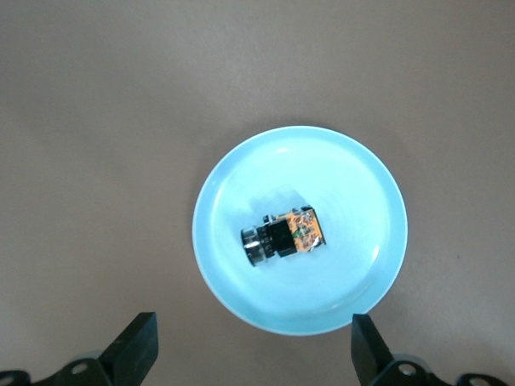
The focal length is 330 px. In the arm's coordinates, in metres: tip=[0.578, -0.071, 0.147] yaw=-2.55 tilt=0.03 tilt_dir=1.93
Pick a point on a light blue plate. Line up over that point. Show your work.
Light blue plate: pixel (284, 169)
Where the gripper would land: (264, 262)
Offset right in the image ≈ 0.020 m
Offset up in the image ≈ 0.080 m
Image right, in the arm's axes = (cos(yaw), sin(yaw)) = (cos(-2.55), sin(-2.55)) = (-0.830, -0.558)
Image up, in the arm's axes = (-sin(yaw), cos(yaw)) = (0.558, -0.830)
Move = offset right × image right + offset up × image up = 0.020 × (-0.830, -0.558) + 0.080 × (0.558, -0.830) = (0.028, -0.078) m
New position = tip + move = (0.578, -0.071) + (0.028, -0.078) = (0.606, -0.149) m
Length of the move = √(0.028² + (-0.078)²) = 0.083 m
Already lined up (within 0.02 m)? 0.083 ≥ 0.02, so no
